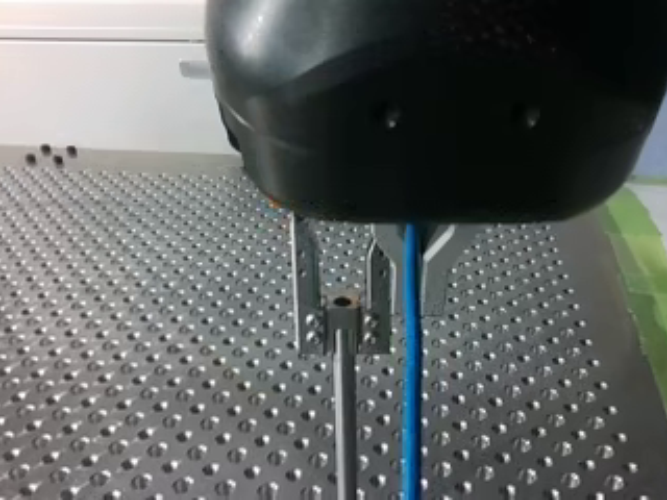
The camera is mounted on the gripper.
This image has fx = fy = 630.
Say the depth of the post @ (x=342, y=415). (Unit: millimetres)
233 millimetres
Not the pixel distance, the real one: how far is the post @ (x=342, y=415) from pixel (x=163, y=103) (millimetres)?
1023 millimetres
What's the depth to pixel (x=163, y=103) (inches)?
45.5 inches
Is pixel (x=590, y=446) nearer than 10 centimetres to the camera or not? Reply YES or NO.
NO
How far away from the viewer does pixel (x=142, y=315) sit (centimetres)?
42.2 centimetres
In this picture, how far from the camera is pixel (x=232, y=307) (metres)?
0.427 metres
